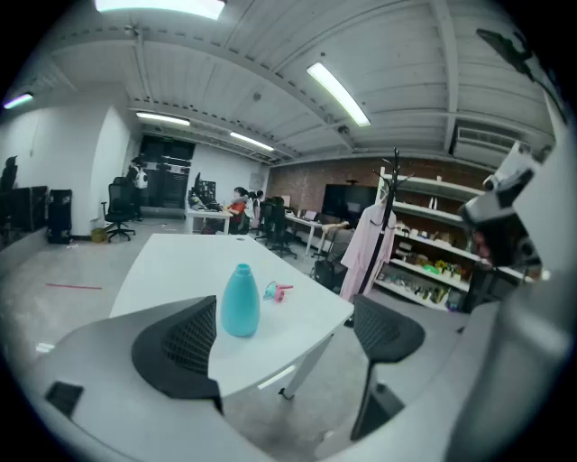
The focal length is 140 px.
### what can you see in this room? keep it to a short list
table, blue vase, office chairs, shelves, coat rack, ceiling lights

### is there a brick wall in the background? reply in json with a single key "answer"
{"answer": "yes"}

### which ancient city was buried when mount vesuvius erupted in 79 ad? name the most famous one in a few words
pompeii, in italy

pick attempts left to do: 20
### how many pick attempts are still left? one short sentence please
there are 20 pick attempts left.

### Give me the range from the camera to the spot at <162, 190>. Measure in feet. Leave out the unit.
12.0

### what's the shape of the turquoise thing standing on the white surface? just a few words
rounded body, narrowing at the top

